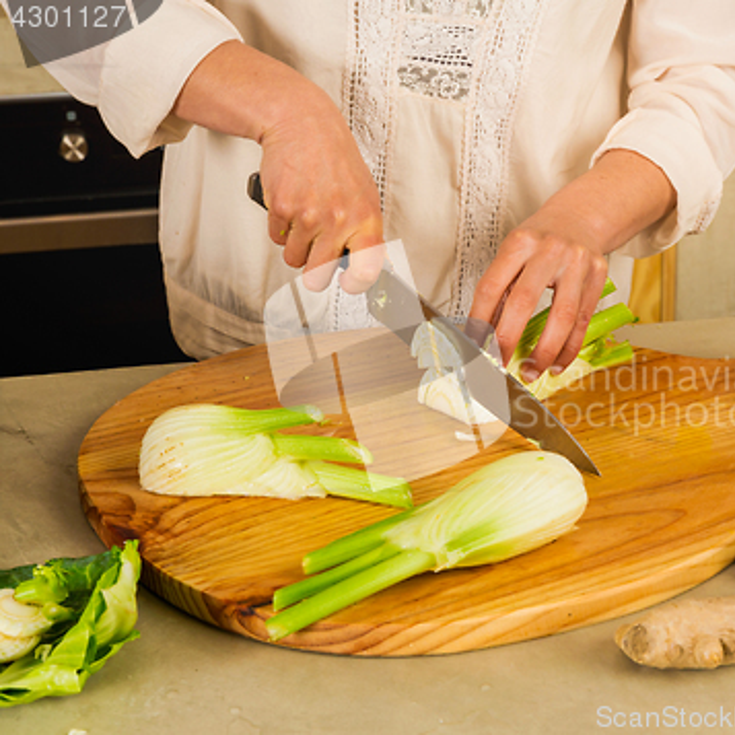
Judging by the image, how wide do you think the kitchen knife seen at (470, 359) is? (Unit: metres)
around 0.038 m
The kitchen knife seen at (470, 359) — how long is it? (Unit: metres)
around 0.307 m
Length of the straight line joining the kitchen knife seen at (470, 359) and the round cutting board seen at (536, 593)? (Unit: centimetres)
around 21.1 cm
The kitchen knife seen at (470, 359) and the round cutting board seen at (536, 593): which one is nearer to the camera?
the round cutting board
